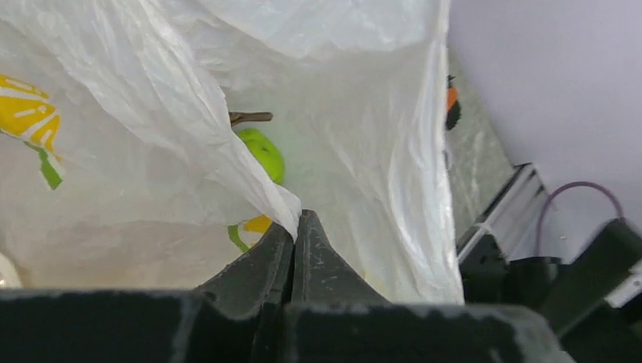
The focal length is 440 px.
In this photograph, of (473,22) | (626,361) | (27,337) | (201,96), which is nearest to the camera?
(27,337)

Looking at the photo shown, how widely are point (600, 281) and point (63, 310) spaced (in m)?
0.234

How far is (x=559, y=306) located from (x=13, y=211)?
0.311m

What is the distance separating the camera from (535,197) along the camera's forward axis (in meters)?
0.695

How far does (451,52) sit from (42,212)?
576mm

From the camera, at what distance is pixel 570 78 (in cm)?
60.4

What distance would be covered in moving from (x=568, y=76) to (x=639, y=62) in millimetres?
83

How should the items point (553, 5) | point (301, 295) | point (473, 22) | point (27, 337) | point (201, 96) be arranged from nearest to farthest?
point (27, 337) < point (301, 295) < point (201, 96) < point (553, 5) < point (473, 22)

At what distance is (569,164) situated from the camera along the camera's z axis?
0.666 m

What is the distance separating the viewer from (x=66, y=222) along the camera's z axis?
246mm

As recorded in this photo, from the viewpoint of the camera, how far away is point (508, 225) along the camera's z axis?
2.073ft

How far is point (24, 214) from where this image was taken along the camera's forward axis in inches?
10.07

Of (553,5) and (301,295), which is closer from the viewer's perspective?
(301,295)

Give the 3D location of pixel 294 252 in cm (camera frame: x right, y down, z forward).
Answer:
(-0.6, 1.7, 10.4)

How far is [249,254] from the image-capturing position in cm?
10.0

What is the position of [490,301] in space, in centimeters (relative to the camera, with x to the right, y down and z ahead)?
(18.4, 13.1, 47.8)

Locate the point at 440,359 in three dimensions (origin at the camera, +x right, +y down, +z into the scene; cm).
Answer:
(0.9, 1.3, 3.2)

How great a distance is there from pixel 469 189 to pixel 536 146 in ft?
0.575

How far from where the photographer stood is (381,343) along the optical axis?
32 millimetres

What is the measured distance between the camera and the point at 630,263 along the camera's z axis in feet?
0.648

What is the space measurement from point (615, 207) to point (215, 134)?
70.9 centimetres

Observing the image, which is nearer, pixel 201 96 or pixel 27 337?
pixel 27 337

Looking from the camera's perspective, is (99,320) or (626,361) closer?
(99,320)
